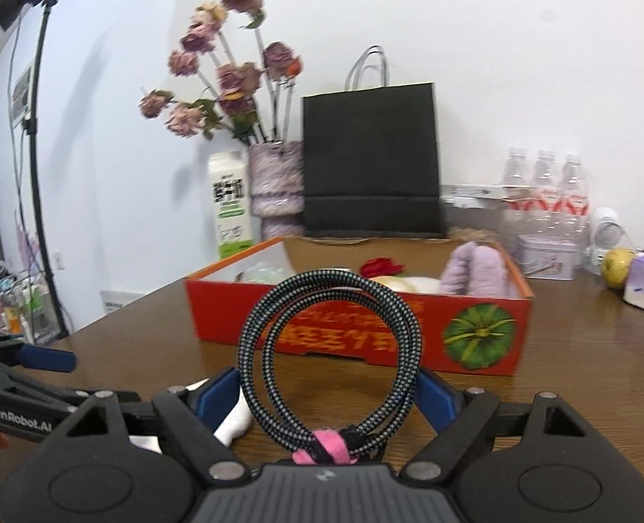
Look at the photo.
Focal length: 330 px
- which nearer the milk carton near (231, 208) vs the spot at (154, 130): The milk carton near (231, 208)
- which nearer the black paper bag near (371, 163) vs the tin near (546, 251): The tin
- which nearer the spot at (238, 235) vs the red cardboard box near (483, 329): The red cardboard box near (483, 329)
